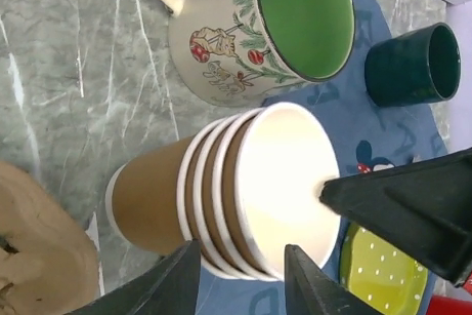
How far ahead of the fingertips is the cup at [263, 32], measured along the gripper's pointing direction? (in centimeters)
16
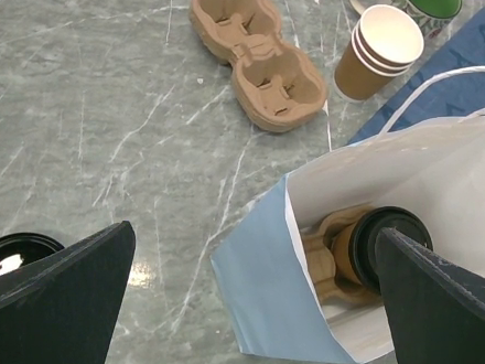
How far ahead of the fingertips is the black lid at [13, 250], measured along the gripper's pointing direction? (in centimeters)
12
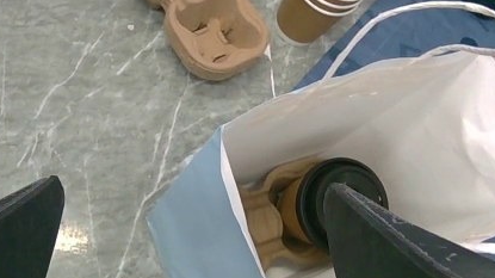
How far ahead of the fingertips is the black lid at [340, 170], measured along the gripper's pointing direction? (in centimeters)
16
